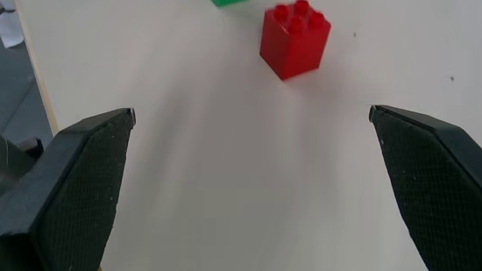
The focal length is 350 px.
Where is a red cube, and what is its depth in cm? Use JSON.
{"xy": [294, 34], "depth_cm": 20.9}
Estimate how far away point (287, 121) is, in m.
0.207
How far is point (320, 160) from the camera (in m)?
0.189
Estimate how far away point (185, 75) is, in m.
0.229
